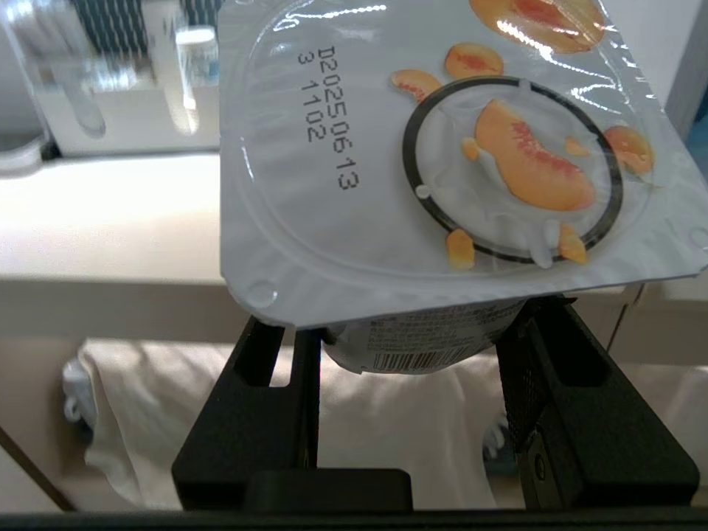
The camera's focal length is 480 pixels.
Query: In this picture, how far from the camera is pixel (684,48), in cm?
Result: 41.2 cm.
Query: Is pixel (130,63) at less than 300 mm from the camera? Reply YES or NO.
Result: NO.
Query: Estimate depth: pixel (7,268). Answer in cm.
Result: 51.2 cm.
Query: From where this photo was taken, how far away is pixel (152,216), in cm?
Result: 58.0 cm.
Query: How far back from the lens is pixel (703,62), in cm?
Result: 41.7 cm.
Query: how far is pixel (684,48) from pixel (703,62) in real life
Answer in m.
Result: 0.024 m.
